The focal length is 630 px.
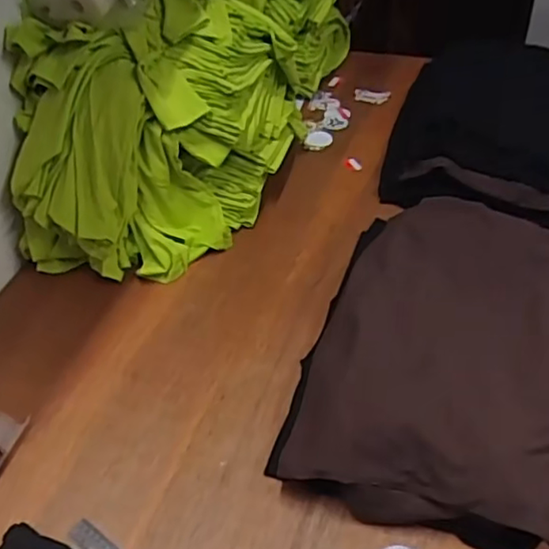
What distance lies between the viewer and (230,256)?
1059 millimetres

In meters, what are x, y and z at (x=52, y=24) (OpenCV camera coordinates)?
(-0.346, -0.391, 0.993)

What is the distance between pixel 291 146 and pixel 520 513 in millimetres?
803

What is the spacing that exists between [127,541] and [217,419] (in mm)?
188

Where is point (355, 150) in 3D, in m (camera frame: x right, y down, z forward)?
(0.166, -0.252, 1.284)

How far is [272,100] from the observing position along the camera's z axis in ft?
3.791

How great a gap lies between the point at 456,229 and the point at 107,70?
1.949 ft

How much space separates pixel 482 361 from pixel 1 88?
32.03 inches

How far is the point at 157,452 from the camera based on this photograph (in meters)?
0.817

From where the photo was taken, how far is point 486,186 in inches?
42.84

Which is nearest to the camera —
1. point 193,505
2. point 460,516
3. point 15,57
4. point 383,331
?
point 460,516

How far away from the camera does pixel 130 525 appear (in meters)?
0.753

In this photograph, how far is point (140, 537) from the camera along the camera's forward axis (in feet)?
2.433

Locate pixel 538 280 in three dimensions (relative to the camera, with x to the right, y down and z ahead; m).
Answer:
(0.395, 0.009, 0.933)

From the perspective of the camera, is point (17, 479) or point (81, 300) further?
point (81, 300)

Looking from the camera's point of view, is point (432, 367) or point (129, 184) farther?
point (129, 184)

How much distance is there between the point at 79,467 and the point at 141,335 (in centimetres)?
22.1

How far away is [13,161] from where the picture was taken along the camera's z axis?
39.93 inches

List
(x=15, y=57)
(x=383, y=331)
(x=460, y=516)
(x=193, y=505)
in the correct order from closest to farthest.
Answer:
(x=460, y=516)
(x=193, y=505)
(x=383, y=331)
(x=15, y=57)

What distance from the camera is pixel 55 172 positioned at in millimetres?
965

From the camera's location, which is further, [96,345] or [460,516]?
[96,345]

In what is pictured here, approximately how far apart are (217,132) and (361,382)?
0.469 meters

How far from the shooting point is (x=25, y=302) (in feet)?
3.327
